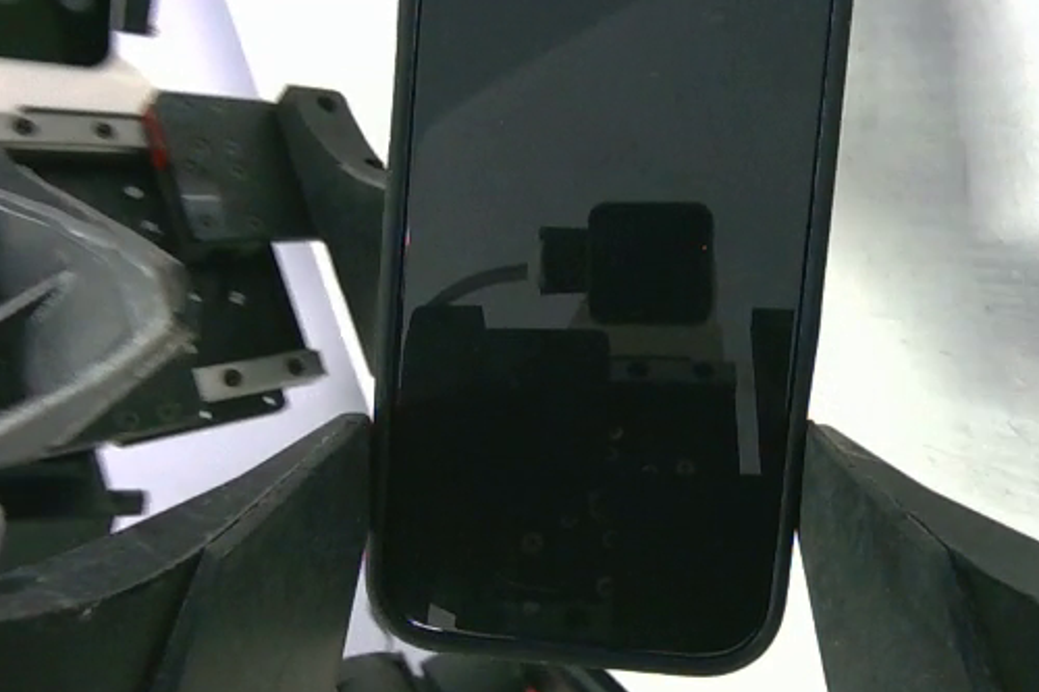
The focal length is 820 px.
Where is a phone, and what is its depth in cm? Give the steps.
Pixel: (607, 150)
Opposite edges: (387, 233), (821, 260)
Size in pixels = √((821 - 387)² + (260 - 233)²) = 435 px
True size ≈ 7.0 cm
Distance = focal length × true size / size in pixels = 820 × 7.0 / 435 = 13.2 cm
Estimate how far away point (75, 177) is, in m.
0.230
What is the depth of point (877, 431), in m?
0.197
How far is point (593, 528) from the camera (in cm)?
14.0
